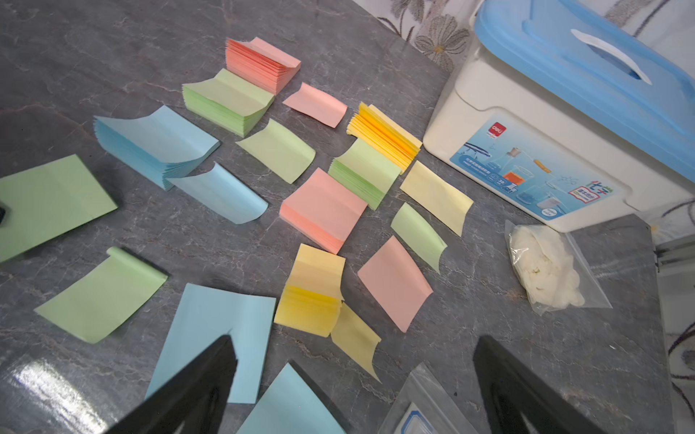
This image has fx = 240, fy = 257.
Given the gripper's current pointing direction, how far ahead of the fingertips is the blue page at 213,312 (inches)? Digits only. -> 3.5
Determine which is closer to the fingertips between the pink page at 392,277 and the green page at 105,297. -> pink page
what sideways move puts the gripper in line with the blue page at 213,312 (inches)? -> 4.9 to the left
